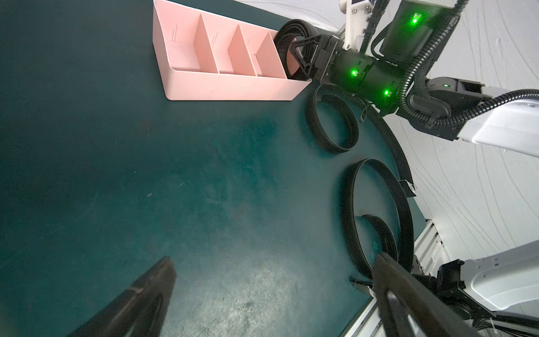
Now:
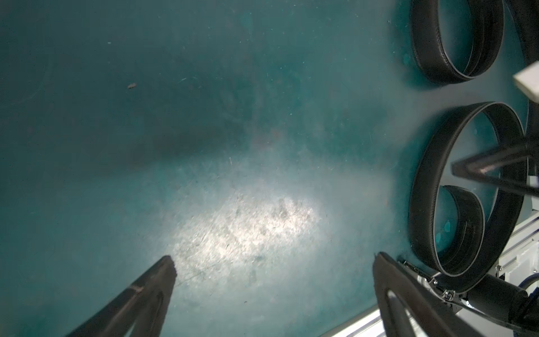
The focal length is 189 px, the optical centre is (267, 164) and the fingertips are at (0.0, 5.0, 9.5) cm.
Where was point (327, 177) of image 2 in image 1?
[284, 228]
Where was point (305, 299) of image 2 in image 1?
[290, 333]
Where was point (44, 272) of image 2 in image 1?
out of view
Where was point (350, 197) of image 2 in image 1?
[303, 238]
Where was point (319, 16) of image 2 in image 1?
[257, 132]
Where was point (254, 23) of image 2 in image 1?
[220, 143]
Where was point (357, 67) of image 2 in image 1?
[286, 155]
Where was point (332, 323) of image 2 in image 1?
out of view
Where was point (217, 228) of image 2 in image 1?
[214, 286]
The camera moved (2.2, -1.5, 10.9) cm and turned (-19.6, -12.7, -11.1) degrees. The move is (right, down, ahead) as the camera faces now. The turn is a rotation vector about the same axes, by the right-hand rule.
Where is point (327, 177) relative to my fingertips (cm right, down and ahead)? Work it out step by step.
Match in image 1: (284, 228)
Lens distortion: small
With the camera's turn undone = (284, 228) rotated by (19.6, 12.7, 11.1) degrees = (319, 168)
Disparity in y = 168 − 177 = -9 px, too small to triangulate
Depth by eye ≈ 23.8 cm
Right of the camera = (x − centre x) × depth / focal length = (327 − 267) × 23.8 / 189 = 7.6 cm
Down from the camera = (y − centre y) × depth / focal length = (177 − 164) × 23.8 / 189 = 1.6 cm
Offset = (right, down, depth) − fingertips = (7.6, 1.6, 23.8) − (0.0, 5.0, 9.5) = (7.6, -3.4, 14.3) cm
Between the fingers? no
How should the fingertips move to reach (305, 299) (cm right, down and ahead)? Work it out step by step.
Match in image 1: (290, 333)
Lens distortion: small
With the camera's turn undone = (290, 333) rotated by (19.6, 12.7, 11.1) degrees = (303, 249)
Disparity in y = 249 − 299 = -50 px
Pixels from centre = 249 − 164 = 85 px
Depth = (focal length × move down − pixels from centre × move ahead) / disparity = (189 × (-1.5) − 85 × 10.9) / (-50) = (-283.5 − 926.5) / (-50) = -1210 / (-50) = 24.2 cm
Right of the camera ≈ 4.8 cm
Down from the camera ≈ 16.2 cm
Offset = (right, down, depth) − fingertips = (4.8, 16.2, 24.2) − (0.0, 5.0, 9.5) = (4.8, 11.2, 14.7) cm
Between the fingers? no
